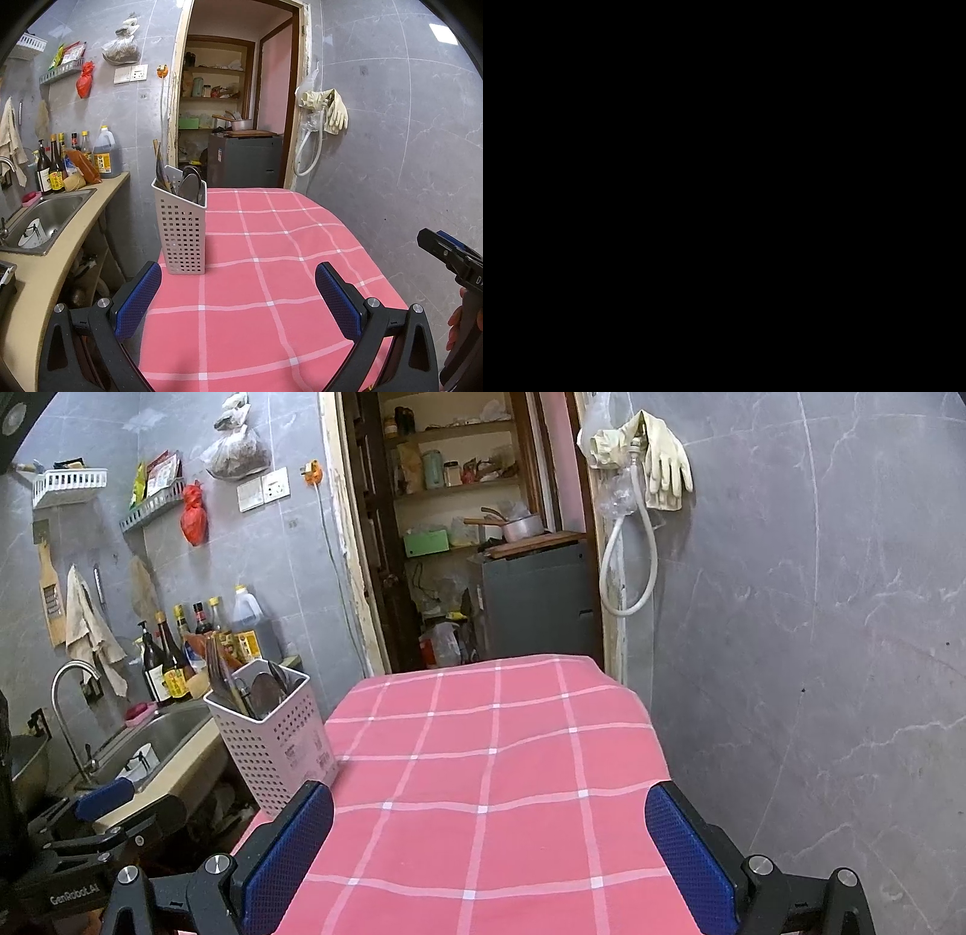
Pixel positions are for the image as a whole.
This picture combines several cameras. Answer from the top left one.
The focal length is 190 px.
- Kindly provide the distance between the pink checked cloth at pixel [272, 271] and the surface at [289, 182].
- ~91.9cm.
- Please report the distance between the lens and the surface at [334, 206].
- ~94.6cm.
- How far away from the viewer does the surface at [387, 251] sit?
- ~60.5cm.
